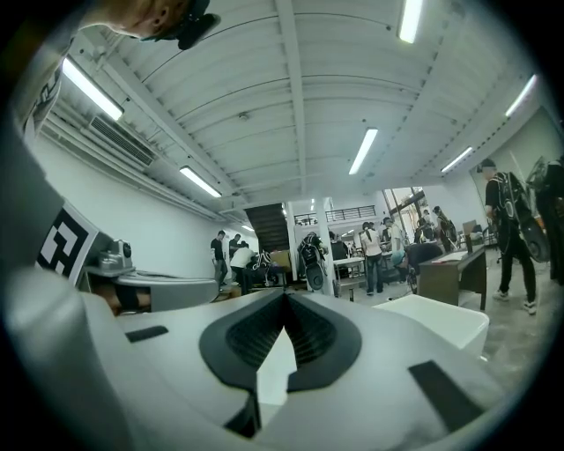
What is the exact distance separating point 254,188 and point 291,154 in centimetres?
147.5

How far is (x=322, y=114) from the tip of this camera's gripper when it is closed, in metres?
2.168

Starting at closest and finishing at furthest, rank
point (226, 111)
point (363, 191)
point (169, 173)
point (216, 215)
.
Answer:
point (226, 111) → point (169, 173) → point (363, 191) → point (216, 215)

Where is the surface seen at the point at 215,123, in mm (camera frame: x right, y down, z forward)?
(-951, -1353, 1471)

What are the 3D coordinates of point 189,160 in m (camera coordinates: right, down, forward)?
(-1.744, -1.111, 2.003)

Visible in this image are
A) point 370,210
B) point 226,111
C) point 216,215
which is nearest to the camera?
point 226,111

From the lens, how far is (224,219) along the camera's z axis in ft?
14.099

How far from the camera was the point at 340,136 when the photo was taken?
193.1 centimetres

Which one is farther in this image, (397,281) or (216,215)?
(216,215)

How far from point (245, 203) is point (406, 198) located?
617.3 centimetres

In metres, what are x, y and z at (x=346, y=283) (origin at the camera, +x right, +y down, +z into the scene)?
(1.433, 1.421, 2.704)

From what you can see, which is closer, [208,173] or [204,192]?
[208,173]

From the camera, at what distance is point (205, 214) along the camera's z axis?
377.6cm

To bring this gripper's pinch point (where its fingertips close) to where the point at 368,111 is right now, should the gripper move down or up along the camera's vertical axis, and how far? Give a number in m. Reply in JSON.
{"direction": "up", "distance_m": 1.657}

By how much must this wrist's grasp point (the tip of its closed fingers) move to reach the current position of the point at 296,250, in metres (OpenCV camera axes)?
(0.370, 0.805, 3.679)

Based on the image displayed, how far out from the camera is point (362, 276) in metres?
2.981

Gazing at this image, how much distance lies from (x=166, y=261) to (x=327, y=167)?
167.99 inches

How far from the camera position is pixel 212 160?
7.086 ft

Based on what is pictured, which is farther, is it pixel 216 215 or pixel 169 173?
pixel 216 215

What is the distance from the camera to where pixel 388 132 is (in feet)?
5.669

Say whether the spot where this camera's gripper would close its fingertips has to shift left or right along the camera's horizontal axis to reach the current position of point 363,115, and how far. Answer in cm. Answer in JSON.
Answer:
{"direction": "right", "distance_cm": 119.4}

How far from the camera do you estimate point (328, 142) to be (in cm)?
206.2

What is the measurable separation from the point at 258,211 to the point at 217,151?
2482 millimetres

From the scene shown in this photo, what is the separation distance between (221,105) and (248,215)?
3356 mm

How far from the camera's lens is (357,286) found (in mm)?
2972

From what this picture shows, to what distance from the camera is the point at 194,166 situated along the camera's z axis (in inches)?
86.18

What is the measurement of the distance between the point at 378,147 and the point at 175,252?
510.8 centimetres
